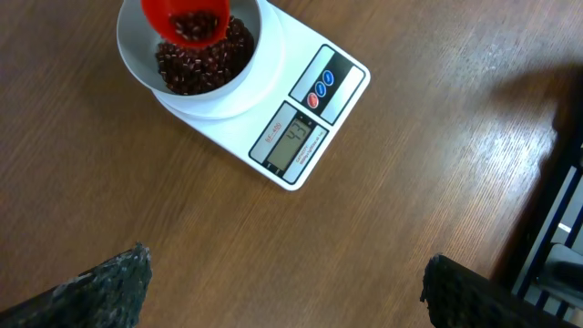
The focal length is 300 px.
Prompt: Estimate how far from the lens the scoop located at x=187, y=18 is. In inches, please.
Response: Maybe 8.6 in.

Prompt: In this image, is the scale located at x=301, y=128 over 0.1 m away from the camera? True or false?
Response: True

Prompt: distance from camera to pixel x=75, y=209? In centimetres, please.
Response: Estimated at 31.1 cm.

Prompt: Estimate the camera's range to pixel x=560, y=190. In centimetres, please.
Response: Its depth is about 29.4 cm.

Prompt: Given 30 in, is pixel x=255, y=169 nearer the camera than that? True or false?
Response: True

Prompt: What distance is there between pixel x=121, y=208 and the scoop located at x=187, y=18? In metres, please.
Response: It's about 0.207 m.

